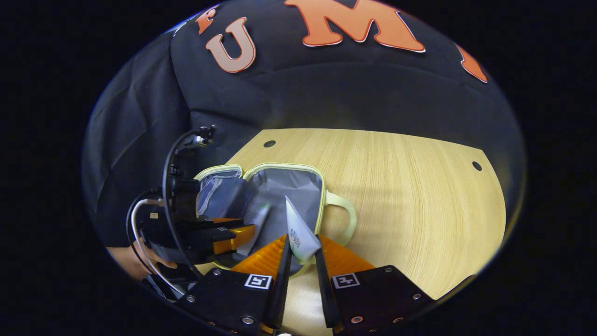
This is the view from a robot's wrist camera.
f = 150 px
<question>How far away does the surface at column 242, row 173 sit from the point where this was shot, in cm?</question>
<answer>40.2 cm.</answer>
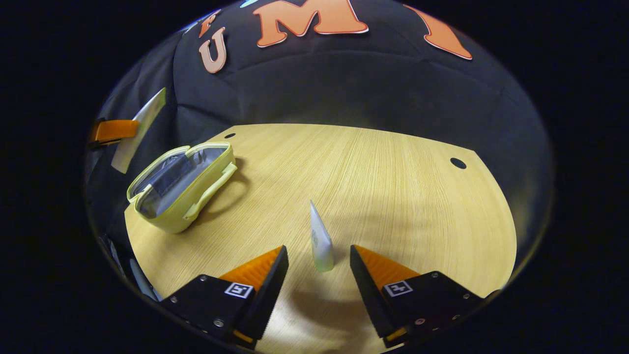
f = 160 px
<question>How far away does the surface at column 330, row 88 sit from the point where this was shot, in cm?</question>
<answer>41.5 cm.</answer>
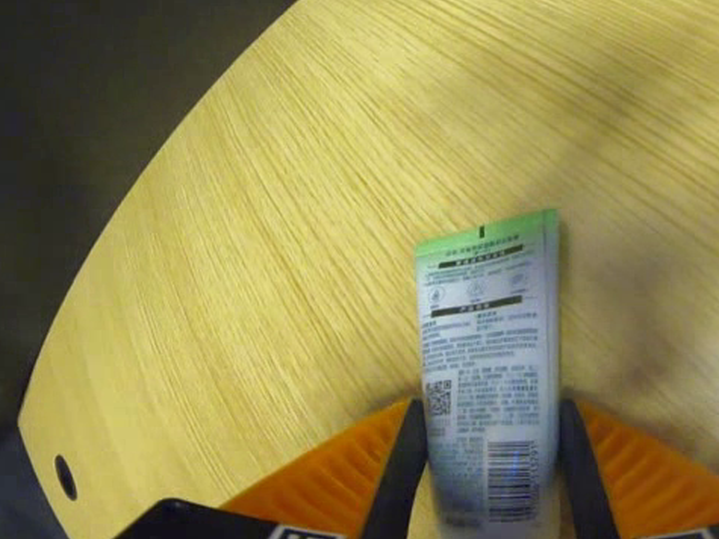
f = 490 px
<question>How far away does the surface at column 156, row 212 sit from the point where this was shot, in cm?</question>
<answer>35.3 cm.</answer>
